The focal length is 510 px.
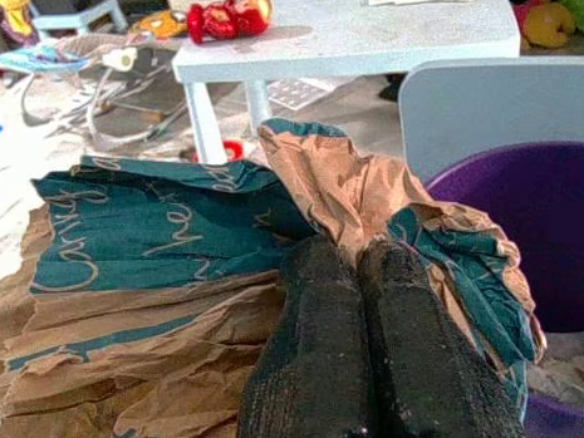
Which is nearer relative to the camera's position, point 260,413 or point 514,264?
point 260,413

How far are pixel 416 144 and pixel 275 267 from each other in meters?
0.507

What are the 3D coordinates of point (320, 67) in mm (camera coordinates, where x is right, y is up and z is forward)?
(57, 305, 1026)

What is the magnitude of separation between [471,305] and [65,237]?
3.70 inches

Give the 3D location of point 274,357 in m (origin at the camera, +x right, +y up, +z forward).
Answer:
(-0.002, -0.018, 0.066)

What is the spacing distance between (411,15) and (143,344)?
3.787ft

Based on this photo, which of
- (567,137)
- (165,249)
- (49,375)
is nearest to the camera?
(49,375)

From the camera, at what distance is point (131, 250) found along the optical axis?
0.389 feet

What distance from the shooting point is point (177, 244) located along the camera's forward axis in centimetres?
11.9

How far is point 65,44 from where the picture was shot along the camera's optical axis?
73.75 inches

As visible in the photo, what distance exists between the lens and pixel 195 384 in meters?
0.096

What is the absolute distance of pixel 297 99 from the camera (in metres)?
1.832

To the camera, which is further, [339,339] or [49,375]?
[49,375]

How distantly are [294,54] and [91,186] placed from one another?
0.962 m

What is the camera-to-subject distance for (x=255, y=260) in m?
0.116

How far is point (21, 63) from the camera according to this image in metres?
1.636

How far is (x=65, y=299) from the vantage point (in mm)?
108

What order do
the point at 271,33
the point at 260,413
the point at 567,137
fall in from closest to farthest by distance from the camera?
1. the point at 260,413
2. the point at 567,137
3. the point at 271,33

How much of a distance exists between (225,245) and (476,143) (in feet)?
1.650

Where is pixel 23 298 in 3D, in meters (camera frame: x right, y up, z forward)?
(-0.062, -0.018, 0.119)

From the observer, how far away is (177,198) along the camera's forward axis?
0.127 meters

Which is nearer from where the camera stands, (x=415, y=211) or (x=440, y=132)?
(x=415, y=211)

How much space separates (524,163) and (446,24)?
67.2 centimetres
